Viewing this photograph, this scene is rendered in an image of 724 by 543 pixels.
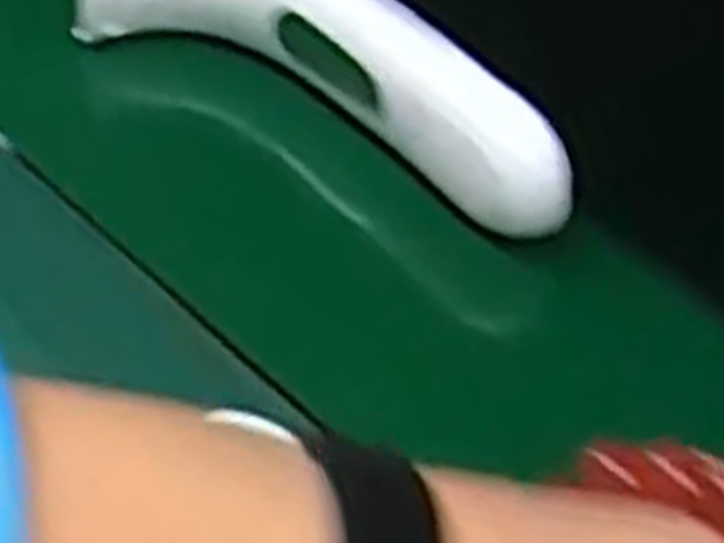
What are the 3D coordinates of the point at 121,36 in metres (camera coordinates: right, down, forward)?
(-0.093, -0.091, 0.576)

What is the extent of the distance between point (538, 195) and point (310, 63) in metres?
0.11

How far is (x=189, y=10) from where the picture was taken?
555 millimetres

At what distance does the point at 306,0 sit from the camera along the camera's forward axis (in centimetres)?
53.4

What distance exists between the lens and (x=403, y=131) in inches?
20.29

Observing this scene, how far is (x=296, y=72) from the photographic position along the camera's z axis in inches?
21.86

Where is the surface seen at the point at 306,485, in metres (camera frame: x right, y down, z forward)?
(-0.009, 0.035, 0.245)

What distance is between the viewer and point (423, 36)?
0.50m

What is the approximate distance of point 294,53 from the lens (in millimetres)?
550

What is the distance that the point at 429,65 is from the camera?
50.2 centimetres

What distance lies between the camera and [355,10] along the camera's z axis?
52.3 cm

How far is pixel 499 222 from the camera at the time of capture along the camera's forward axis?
508 millimetres

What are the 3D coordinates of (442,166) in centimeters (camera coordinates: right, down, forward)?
(2.7, -3.6, 50.9)
